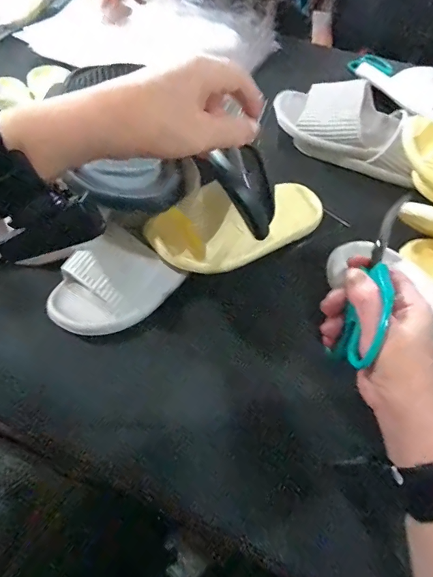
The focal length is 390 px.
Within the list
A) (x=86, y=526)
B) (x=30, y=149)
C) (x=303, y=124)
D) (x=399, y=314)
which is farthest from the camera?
(x=303, y=124)

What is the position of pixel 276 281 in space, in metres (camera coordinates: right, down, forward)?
(0.077, -0.010, 0.501)

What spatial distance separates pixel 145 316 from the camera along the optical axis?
0.470 metres

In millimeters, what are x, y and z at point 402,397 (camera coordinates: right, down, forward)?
(135, 79, 285)

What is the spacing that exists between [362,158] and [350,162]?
0.019 metres

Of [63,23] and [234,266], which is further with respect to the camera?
[63,23]

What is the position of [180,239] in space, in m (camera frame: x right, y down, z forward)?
(-0.045, -0.060, 0.487)

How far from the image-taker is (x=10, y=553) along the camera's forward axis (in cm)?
32.1

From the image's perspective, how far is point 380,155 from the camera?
0.619 metres

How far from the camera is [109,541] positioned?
0.349 meters

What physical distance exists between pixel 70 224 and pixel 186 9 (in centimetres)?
89.9

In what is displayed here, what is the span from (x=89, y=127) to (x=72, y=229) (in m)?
0.084

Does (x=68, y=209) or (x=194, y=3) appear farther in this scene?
(x=194, y=3)

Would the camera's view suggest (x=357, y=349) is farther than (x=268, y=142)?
No

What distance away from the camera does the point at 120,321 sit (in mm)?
452

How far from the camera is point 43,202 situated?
0.261 m

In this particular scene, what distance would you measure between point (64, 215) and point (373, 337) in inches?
9.49

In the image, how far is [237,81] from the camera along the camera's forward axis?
275 millimetres

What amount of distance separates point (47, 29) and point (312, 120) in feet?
2.073

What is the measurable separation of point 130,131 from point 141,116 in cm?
1.1

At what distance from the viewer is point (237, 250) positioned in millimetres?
479

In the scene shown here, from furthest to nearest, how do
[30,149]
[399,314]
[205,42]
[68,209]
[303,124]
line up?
[205,42] → [303,124] → [399,314] → [68,209] → [30,149]

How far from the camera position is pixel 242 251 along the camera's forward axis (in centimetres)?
48.5
